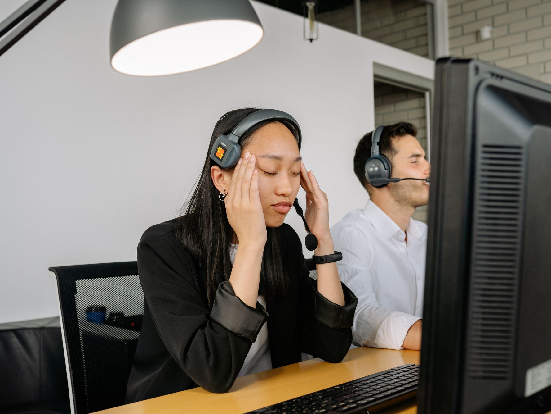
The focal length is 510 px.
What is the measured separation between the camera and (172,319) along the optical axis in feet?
3.39

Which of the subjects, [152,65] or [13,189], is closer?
[152,65]

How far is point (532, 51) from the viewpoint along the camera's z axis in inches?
164

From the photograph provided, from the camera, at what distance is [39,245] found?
220 centimetres

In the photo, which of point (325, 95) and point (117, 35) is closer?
point (117, 35)

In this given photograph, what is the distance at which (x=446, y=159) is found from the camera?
47 cm

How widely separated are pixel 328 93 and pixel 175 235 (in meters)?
2.60

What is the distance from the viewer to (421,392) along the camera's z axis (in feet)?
1.59

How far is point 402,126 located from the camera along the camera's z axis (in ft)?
6.44

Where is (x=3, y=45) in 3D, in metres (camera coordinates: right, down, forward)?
(-0.44, -0.26, 0.83)

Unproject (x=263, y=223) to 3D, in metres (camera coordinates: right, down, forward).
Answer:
(-0.03, 0.04, 1.10)

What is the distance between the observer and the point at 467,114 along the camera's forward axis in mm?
467

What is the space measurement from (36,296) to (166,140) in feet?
3.21

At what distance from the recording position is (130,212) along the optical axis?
2.51m

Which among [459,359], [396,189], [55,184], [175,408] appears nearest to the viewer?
[459,359]

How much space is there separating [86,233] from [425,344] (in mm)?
2119

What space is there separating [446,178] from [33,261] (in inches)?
82.7

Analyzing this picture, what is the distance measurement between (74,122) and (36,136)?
185 mm

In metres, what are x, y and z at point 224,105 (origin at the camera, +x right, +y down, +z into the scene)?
(-0.29, -0.58, 2.96)

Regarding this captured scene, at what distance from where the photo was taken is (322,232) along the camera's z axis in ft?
4.31

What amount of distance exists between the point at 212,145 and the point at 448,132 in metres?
0.83

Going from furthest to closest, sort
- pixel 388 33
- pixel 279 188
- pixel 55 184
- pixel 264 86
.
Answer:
pixel 388 33, pixel 264 86, pixel 55 184, pixel 279 188

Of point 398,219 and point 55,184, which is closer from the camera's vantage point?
point 398,219
